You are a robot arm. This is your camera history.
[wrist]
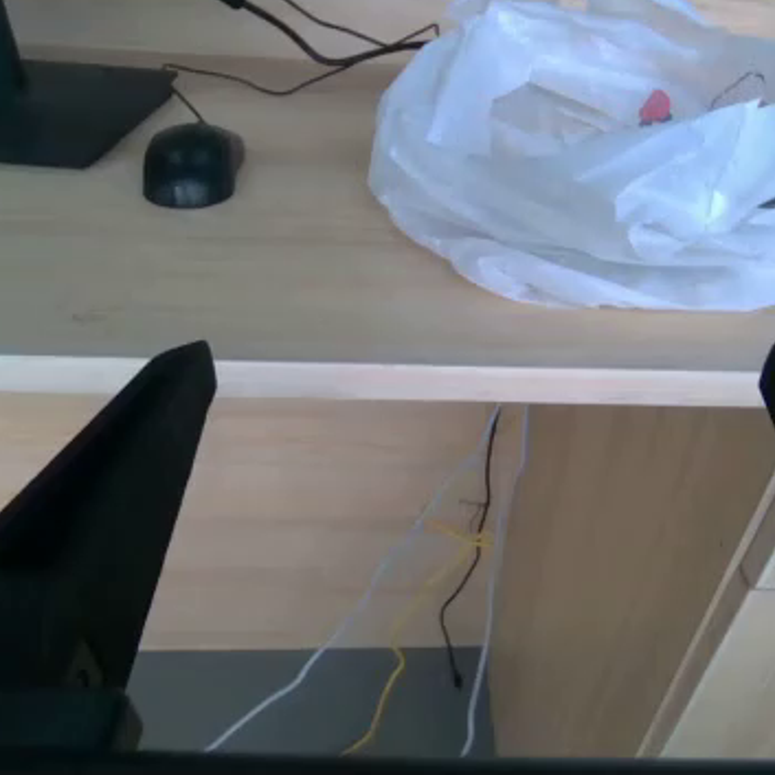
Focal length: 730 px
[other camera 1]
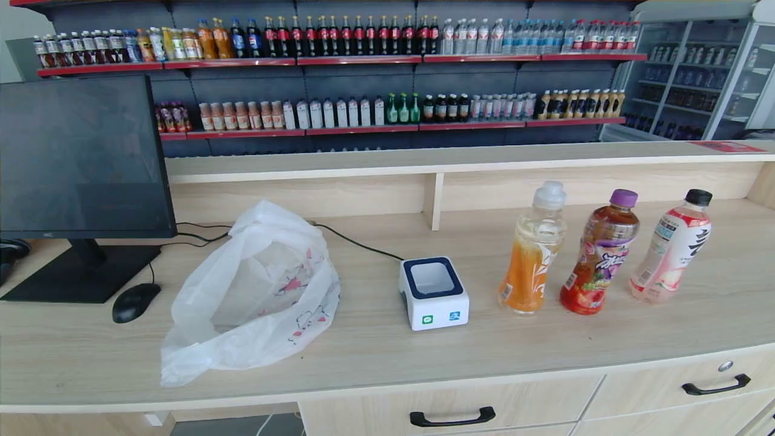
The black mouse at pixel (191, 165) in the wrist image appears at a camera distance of 16.1 inches.
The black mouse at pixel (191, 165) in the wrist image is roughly 2.1 inches across.
